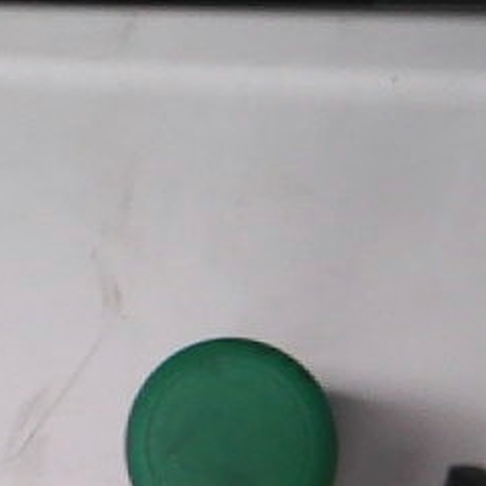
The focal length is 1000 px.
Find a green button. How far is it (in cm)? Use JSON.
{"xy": [228, 423], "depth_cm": 17.9}
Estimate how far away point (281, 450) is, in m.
0.176
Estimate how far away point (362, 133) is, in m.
0.269
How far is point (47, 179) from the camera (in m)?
0.280
